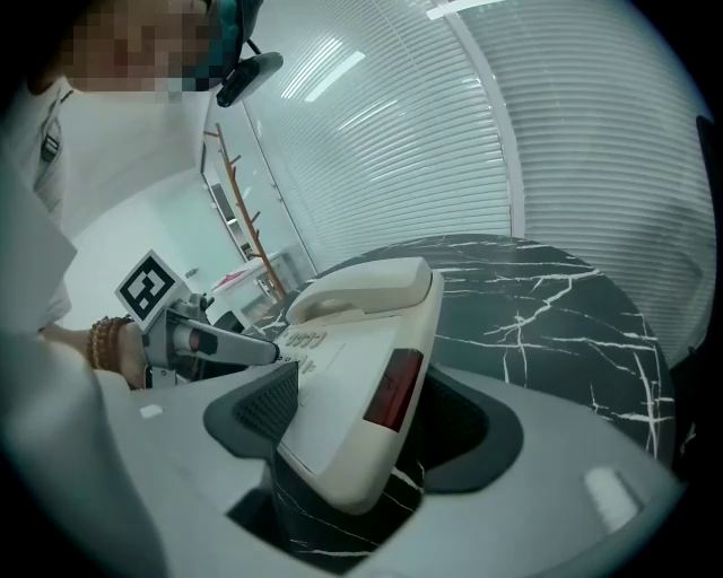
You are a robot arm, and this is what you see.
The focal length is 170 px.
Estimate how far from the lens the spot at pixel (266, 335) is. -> About 0.378 meters.
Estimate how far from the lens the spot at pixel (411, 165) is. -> About 0.516 meters.
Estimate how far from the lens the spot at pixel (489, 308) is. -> About 0.228 meters.
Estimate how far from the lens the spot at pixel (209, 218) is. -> About 2.230 meters.
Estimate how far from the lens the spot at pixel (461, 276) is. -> About 0.318 meters.
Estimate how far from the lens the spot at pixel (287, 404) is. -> About 0.071 meters.
